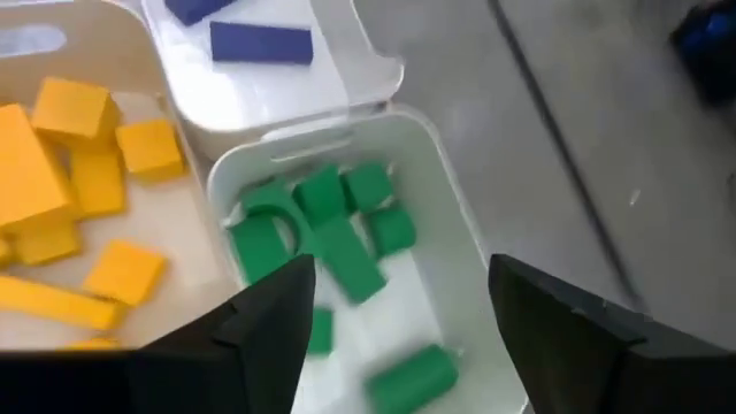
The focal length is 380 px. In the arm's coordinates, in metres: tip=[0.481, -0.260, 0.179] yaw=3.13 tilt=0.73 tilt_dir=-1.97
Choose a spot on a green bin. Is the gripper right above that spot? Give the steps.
Green bin: pixel (454, 219)
Where the gripper would land: (306, 302)
Gap right in the image ≈ 0.080 m
Gap up in the image ≈ 0.049 m
Image right, in the arm's axes = (cos(yaw), sin(yaw)) = (cos(3.13), sin(3.13)) = (-1.000, 0.012)
Image up, in the arm's axes = (-sin(yaw), cos(yaw)) = (-0.012, -1.000)
Move = gap right * image right + gap up * image up = 0.080 * (-1.000, 0.012) + 0.049 * (-0.012, -1.000) = (-0.081, -0.048) m
Goal = tip + move = (0.481, -0.260) + (-0.081, -0.048) = (0.400, -0.308) m
Length of the move = sqrt((-0.081)^2 + (-0.048)^2) = 0.094 m
Lined up (within 0.02 m)? 0.094 >= 0.02, so no
